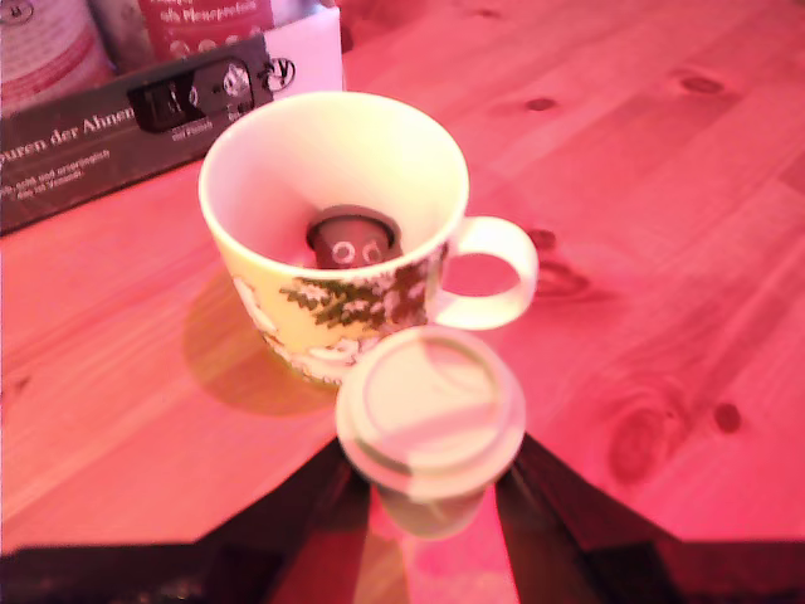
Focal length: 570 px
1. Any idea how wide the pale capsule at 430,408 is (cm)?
Approx. 3.5 cm.
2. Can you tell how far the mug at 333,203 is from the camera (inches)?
Approx. 9.1 in.
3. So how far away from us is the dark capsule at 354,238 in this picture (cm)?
Approx. 22.1 cm.
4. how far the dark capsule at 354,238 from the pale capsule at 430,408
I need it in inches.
Approx. 4.9 in.
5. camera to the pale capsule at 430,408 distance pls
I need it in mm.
Approx. 108 mm.
